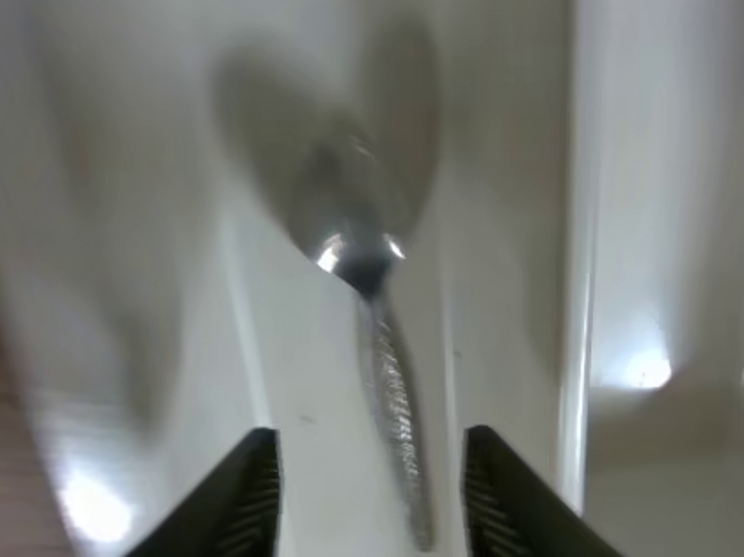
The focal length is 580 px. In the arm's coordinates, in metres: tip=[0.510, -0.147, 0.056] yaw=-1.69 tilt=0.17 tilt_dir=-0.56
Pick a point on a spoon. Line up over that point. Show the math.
Spoon: pixel (372, 314)
Going straight down, the gripper lands at: (357, 319)
Offset right in the image ~ 0.004 m
Offset up in the image ~ 0.001 m
Image right, in the arm's axes = (cos(yaw), sin(yaw)) = (cos(-1.69), sin(-1.69)) = (-0.119, -0.993)
Image up, in the arm's axes = (-sin(yaw), cos(yaw)) = (0.993, -0.119)
Move = offset right * image right + offset up * image up = 0.004 * (-0.119, -0.993) + 0.001 * (0.993, -0.119) = (0.001, -0.004) m
New position = tip + move = (0.510, -0.147) + (0.001, -0.004) = (0.511, -0.151) m
Distance to move = sqrt(0.001**2 + (-0.004)**2) = 0.004 m
Already lined up (within 0.02 m)? 0.004 < 0.02, so yes
